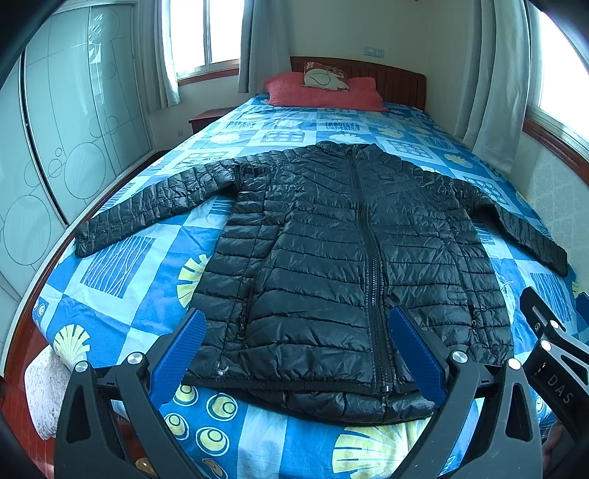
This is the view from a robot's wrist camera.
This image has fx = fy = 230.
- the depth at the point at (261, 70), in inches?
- Its depth is about 57.3 in.
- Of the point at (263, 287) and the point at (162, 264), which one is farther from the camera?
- The farther one is the point at (162, 264).
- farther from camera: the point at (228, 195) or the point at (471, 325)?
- I think the point at (228, 195).
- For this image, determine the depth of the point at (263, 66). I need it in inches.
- Roughly 56.4 in from the viewpoint.
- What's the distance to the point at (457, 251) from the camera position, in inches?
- Its depth is about 14.0 in.
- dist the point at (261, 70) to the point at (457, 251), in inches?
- Somewhere around 76.2 in.
